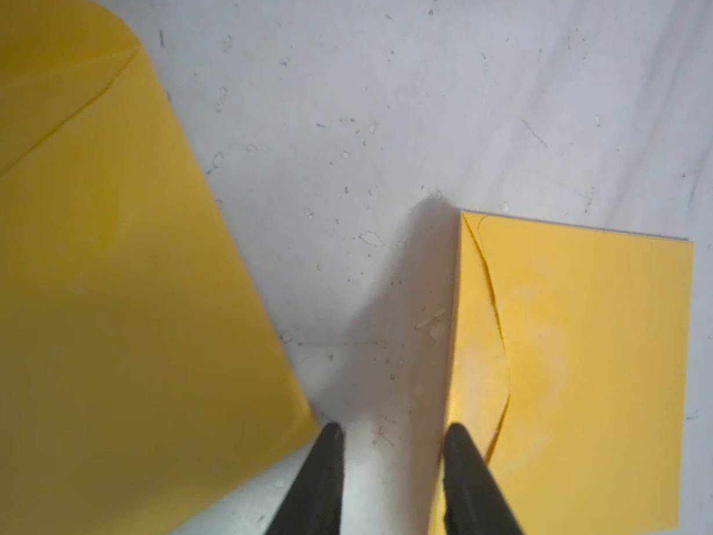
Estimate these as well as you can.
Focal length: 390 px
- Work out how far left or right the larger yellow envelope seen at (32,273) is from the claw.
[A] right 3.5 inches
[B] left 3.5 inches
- B
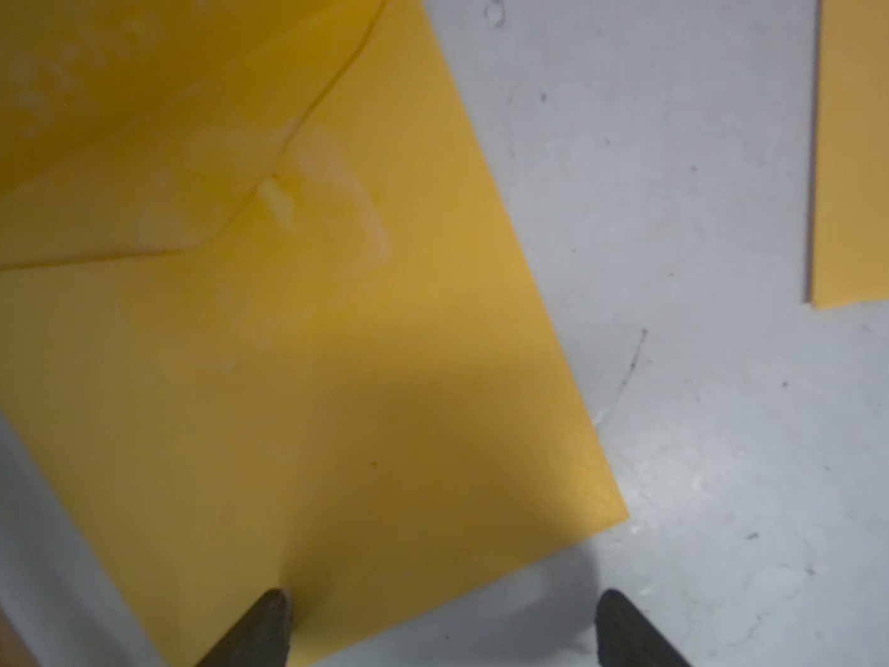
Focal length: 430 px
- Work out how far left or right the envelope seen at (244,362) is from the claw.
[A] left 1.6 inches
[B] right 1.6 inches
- A
